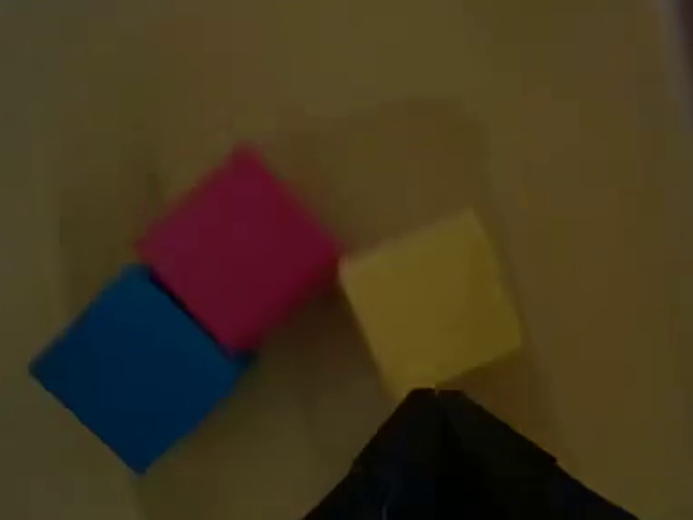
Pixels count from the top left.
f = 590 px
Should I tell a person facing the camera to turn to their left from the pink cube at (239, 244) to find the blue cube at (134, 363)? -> no
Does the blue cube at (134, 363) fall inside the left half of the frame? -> yes
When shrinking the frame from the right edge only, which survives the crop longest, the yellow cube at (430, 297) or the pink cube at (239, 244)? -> the pink cube
